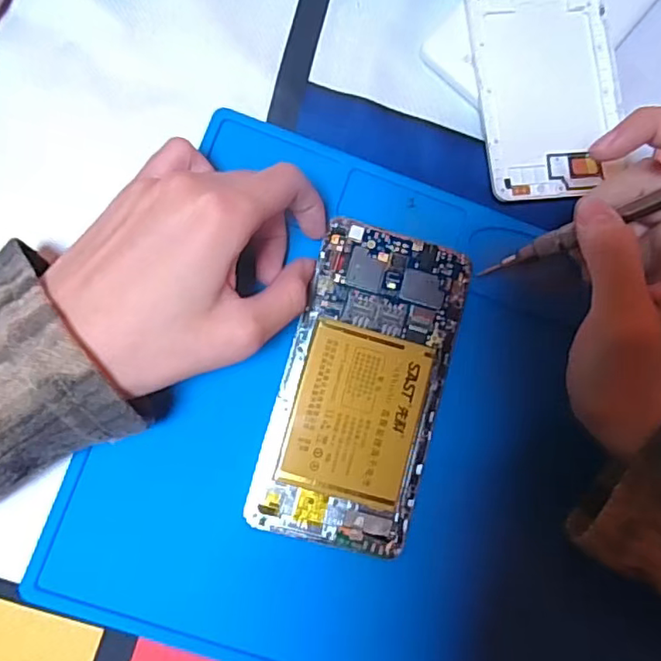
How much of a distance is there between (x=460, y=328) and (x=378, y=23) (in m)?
0.157

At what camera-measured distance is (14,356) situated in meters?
0.192

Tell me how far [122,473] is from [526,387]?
185 millimetres

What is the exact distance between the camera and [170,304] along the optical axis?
20.5 centimetres

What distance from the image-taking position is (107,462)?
0.253 meters

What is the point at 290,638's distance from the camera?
0.821 feet

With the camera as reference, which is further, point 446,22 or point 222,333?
point 446,22

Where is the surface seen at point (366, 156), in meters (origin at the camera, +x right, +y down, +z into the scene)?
(0.018, -0.084, 0.280)

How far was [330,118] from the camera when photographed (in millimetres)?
281

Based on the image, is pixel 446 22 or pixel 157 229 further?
pixel 446 22

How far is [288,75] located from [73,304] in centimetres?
15.3

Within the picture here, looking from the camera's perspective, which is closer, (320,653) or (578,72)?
(320,653)

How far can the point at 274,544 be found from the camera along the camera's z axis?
25.5 cm

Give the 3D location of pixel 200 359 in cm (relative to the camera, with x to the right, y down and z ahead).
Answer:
(-4.7, 1.1, 21.3)

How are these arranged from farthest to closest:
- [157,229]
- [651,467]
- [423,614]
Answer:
[423,614] > [651,467] > [157,229]

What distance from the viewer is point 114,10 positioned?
0.275 metres

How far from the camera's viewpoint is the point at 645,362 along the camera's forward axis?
20.7 centimetres

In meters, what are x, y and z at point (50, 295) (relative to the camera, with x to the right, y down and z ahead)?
(-0.096, -0.012, 0.204)

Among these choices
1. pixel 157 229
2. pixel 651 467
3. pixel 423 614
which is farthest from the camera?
pixel 423 614

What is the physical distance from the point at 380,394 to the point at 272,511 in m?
0.069

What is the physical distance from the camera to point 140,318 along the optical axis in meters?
0.202

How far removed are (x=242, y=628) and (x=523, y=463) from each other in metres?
0.144

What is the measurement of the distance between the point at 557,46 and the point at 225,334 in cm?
21.9
